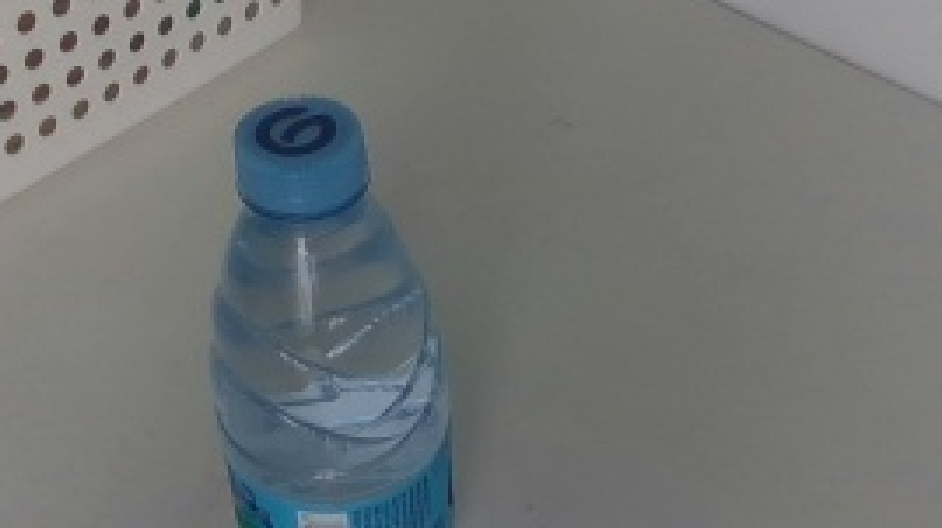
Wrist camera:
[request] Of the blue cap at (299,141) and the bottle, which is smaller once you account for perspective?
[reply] the blue cap
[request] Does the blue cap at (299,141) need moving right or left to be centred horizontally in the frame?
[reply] right
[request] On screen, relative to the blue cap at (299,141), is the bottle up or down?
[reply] down
